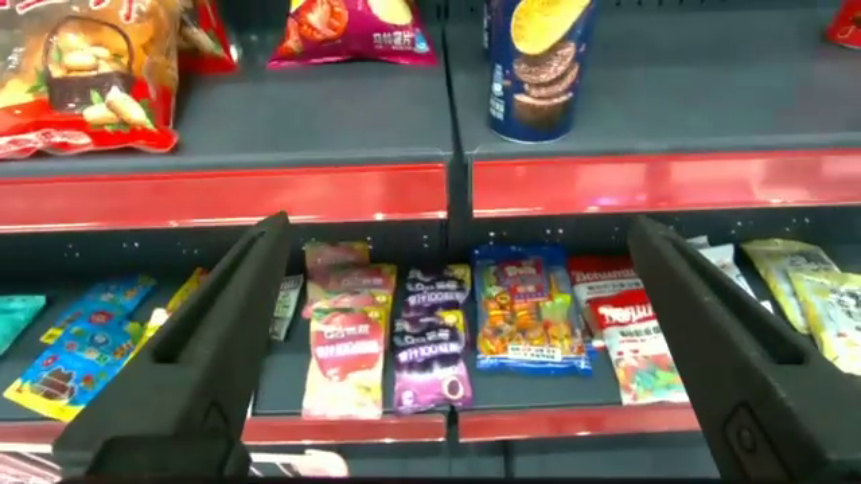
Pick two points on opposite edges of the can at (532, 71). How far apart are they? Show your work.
Physical size ≈ 6.1 cm
Opposite edges: (491, 71), (583, 71)
Apparent size = 583 − 491 = 92 px
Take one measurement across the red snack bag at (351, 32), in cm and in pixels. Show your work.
Physical size ≈ 13.4 cm
Opposite edges: (285, 34), (423, 30)
Apparent size = √((423 − 285)² + (34 − 30)²) = 138 px
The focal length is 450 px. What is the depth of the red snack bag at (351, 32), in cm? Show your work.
Distance from the camera = focal length × physical size / apparent size = 450 × 13.4 / 138 = 43.7 cm
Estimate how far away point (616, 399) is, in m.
0.605
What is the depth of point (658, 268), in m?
0.113
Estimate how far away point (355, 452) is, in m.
0.659
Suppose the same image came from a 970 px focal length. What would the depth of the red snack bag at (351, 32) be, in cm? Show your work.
Distance from the camera = focal length × physical size / apparent size = 970 × 13.4 / 138 = 94.2 cm
